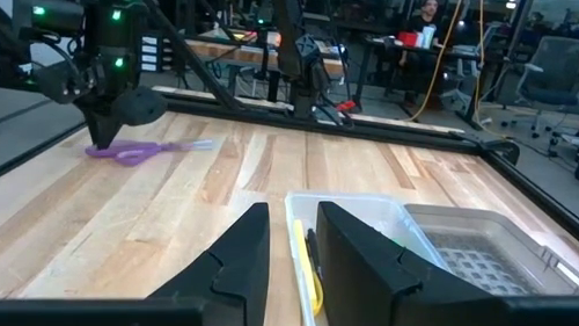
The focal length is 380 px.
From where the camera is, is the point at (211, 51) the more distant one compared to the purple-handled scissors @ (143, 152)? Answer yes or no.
yes
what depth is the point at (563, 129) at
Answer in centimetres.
approximately 407.8 centimetres
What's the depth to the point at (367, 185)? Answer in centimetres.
approximately 57.0 centimetres
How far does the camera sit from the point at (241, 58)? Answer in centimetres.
approximately 172.0 centimetres
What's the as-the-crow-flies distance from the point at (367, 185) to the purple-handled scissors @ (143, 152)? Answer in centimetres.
approximately 33.5 centimetres
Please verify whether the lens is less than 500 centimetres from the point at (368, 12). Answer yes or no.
yes
